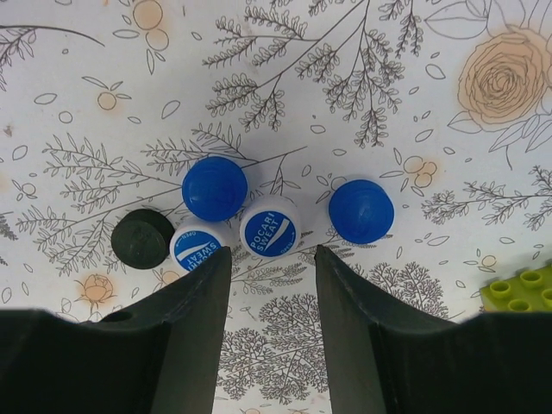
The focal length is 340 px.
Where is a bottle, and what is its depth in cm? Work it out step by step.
Location: (271, 223)
Opposite edges: (270, 195), (270, 258)
Size in pixels = 258 - 195 = 63 px
Real size ≈ 3.1 cm
Distance = focal length * real size / size in pixels = 340 * 3.1 / 63 = 16.7 cm
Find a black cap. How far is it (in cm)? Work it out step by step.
Location: (141, 237)
Opposite edges: (134, 268), (148, 210)
Size in pixels = sqrt((148 - 134)^2 + (268 - 210)^2) = 60 px
Real size ≈ 3.1 cm
Distance = focal length * real size / size in pixels = 340 * 3.1 / 60 = 17.6 cm
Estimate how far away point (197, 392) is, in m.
0.09
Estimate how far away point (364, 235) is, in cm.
16.4
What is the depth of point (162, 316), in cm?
7.4
